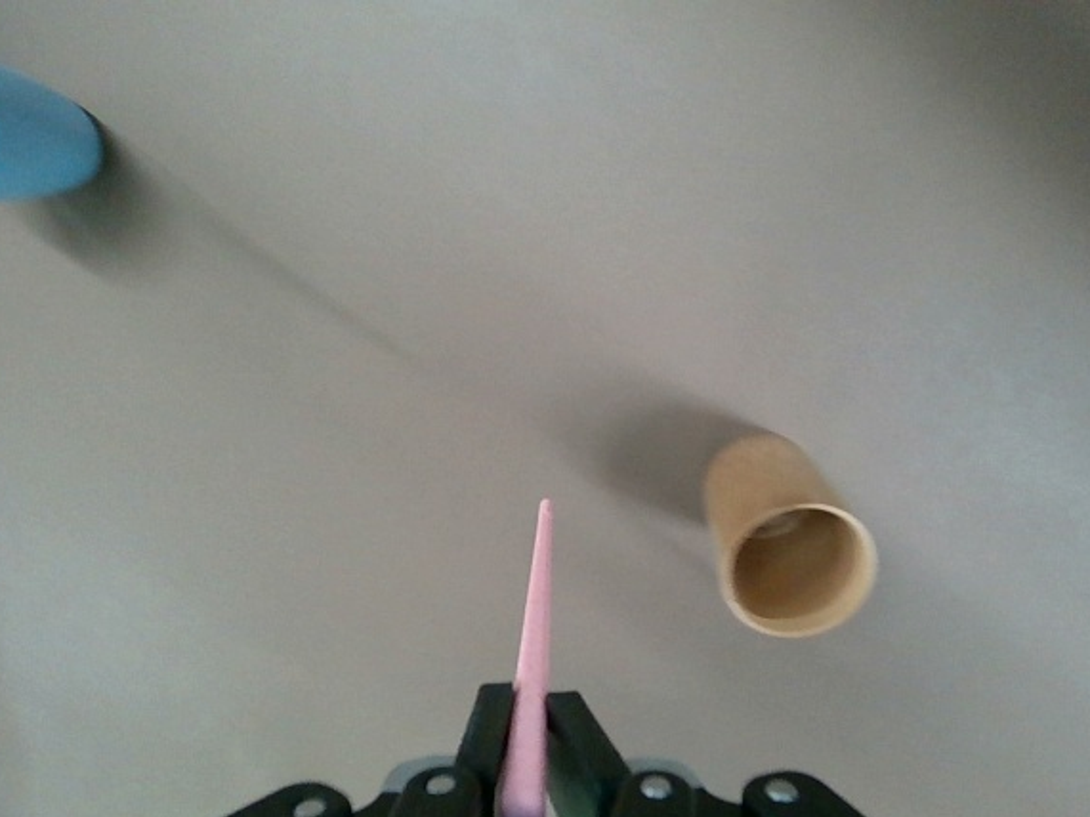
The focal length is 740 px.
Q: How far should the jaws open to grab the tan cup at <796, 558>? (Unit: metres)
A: 0.078 m
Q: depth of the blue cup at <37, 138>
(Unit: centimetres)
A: 40.5 cm
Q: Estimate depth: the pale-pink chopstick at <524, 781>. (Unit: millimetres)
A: 131 mm
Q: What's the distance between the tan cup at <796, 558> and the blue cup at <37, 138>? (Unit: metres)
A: 0.505 m
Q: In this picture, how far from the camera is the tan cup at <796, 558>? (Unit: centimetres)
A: 47.4 cm
